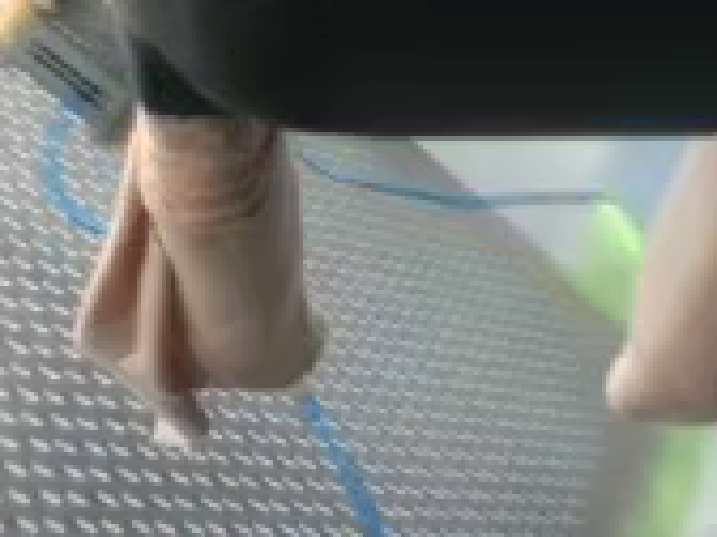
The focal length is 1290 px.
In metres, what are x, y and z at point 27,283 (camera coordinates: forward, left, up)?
(0.689, 0.174, -0.008)

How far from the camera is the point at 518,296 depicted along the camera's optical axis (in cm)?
97.7

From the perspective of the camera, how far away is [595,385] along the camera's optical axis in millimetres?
952

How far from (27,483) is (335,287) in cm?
28.9

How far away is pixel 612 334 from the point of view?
1024 millimetres

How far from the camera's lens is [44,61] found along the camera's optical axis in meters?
0.429

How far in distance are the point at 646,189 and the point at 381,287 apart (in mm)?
318

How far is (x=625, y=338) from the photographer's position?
1.027 meters

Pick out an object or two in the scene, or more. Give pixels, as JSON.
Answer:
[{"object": "blue cable", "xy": [360, 492]}]

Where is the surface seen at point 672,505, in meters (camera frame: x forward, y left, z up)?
(0.908, -0.221, -0.167)

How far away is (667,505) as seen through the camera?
0.903 m

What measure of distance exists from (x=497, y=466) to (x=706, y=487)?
220 millimetres

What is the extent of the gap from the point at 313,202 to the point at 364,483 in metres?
0.235

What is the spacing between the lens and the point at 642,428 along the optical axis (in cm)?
95.4

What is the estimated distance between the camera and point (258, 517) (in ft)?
2.192
